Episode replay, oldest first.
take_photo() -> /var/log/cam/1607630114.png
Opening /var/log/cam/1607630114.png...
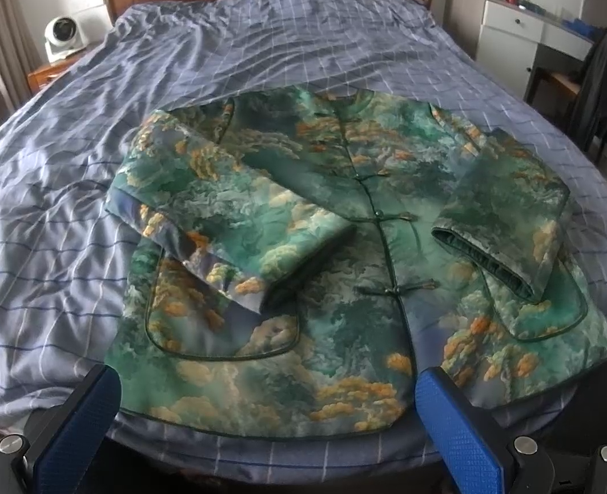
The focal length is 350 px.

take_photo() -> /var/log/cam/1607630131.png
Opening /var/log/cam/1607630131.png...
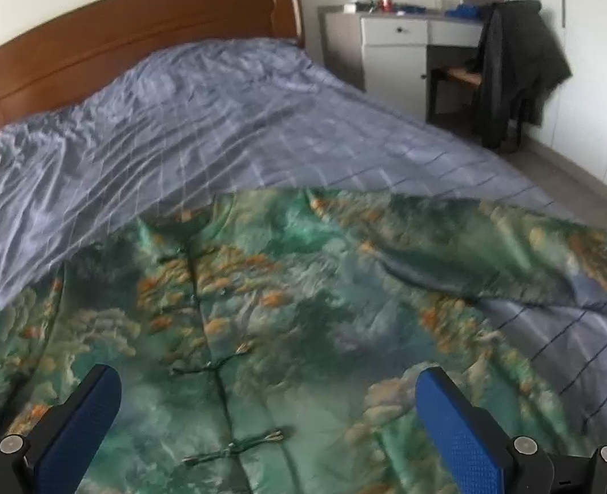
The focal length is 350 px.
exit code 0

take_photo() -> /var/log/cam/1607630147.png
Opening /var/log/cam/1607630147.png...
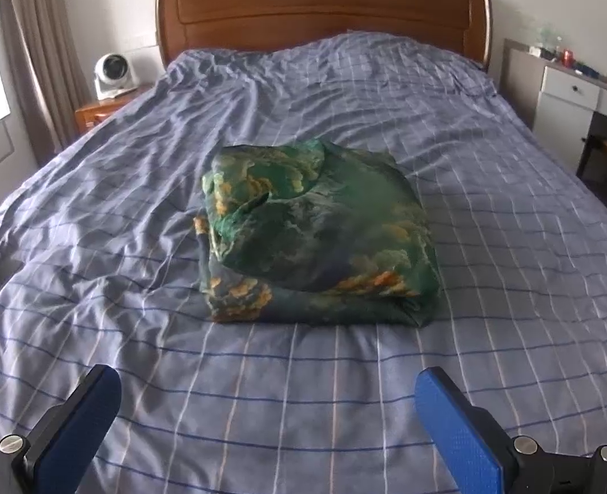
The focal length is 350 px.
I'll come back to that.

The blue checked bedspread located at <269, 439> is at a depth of 283 millimeters.
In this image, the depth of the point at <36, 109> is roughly 2018 millimeters.
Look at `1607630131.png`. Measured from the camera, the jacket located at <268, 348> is 345 millimeters away.
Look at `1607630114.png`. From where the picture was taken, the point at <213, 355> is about 283 millimeters away.
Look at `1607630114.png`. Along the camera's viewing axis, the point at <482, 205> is 405 millimeters out.
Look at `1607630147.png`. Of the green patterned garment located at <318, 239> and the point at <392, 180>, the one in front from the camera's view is the green patterned garment located at <318, 239>.
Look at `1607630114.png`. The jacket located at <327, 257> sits 358 millimeters from the camera.
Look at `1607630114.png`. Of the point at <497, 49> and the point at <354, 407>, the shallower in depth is the point at <354, 407>.
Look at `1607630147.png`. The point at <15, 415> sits 279 millimeters from the camera.
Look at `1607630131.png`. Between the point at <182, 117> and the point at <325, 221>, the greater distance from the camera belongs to the point at <182, 117>.
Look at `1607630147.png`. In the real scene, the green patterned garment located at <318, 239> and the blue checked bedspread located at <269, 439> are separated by 193 millimeters, point to point.
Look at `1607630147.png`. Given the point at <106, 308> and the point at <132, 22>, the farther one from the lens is the point at <132, 22>.
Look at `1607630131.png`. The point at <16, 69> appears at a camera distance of 1330 millimeters.
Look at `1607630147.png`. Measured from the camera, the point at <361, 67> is 1479 millimeters away.
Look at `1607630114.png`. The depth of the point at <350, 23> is 1414 millimeters.
